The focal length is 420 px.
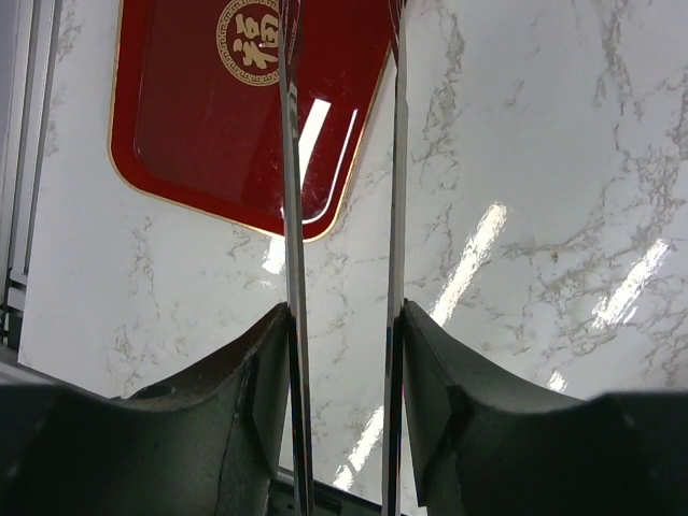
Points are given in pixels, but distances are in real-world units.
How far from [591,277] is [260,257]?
0.827 ft

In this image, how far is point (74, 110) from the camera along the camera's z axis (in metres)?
0.31

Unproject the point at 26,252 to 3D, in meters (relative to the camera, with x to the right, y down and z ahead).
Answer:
(-0.272, -0.005, 0.361)

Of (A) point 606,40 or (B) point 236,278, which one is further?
(B) point 236,278

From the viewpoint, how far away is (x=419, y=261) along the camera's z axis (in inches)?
12.60

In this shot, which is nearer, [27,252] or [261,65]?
[261,65]

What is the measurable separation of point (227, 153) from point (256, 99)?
44mm

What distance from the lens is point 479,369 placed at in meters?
0.09

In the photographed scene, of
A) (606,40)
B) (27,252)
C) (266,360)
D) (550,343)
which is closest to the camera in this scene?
(266,360)

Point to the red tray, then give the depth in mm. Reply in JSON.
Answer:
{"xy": [214, 118], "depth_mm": 296}

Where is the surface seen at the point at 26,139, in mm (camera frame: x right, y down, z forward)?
(-243, -91, 324)

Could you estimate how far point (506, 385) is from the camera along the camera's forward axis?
7.7cm

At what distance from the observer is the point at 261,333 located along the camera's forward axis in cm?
11.0

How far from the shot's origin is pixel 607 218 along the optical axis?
293 mm

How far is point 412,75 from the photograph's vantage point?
27.4 cm

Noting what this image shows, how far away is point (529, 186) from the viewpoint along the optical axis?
291 millimetres

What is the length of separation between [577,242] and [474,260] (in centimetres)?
7.4

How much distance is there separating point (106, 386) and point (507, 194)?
1.290ft
